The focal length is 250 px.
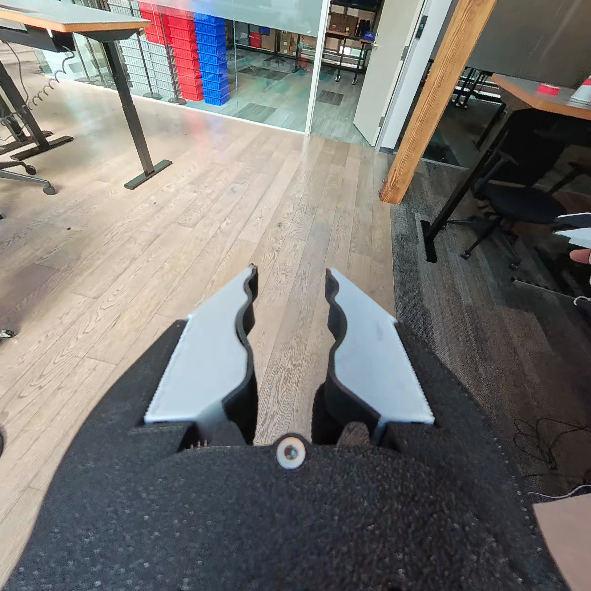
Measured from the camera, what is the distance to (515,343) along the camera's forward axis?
1.526 m

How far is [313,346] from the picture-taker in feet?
4.348

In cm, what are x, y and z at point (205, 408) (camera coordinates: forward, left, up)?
(6.4, 2.3, -2.9)

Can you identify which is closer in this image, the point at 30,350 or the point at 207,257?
the point at 30,350

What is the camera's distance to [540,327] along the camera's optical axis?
5.389 feet

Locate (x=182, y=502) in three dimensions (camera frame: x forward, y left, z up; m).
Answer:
(0.045, 0.020, -0.037)

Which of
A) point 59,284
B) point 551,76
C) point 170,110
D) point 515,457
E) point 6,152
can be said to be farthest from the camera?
point 170,110

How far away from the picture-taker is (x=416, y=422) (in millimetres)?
62

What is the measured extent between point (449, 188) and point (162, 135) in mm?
3290

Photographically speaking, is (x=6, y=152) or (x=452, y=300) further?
(x=6, y=152)

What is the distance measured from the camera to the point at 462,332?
1530mm

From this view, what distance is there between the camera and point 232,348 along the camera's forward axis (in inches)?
3.24

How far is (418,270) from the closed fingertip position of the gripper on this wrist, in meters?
1.931

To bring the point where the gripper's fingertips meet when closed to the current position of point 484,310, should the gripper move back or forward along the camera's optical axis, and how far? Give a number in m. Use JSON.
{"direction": "forward", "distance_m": 1.525}

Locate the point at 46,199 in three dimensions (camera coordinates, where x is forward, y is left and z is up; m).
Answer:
(1.814, 1.823, 0.704)

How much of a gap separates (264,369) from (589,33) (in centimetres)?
411.6

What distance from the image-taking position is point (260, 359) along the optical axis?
124.3 cm

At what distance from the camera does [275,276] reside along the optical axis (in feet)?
5.292

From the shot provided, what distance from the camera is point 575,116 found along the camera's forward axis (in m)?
1.094

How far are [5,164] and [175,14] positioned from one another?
2.866 m

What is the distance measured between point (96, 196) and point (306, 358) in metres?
2.022

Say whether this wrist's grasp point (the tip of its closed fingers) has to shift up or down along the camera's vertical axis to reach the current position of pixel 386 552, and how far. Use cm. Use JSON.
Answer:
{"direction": "down", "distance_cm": 5.6}

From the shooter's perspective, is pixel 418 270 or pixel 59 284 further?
pixel 418 270

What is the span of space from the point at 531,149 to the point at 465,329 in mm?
1411

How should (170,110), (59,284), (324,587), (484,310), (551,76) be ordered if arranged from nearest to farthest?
(324,587), (59,284), (484,310), (551,76), (170,110)

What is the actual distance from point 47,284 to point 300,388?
4.880 ft

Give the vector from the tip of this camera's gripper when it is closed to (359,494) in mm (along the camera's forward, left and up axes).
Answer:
(-106, -12, -52)
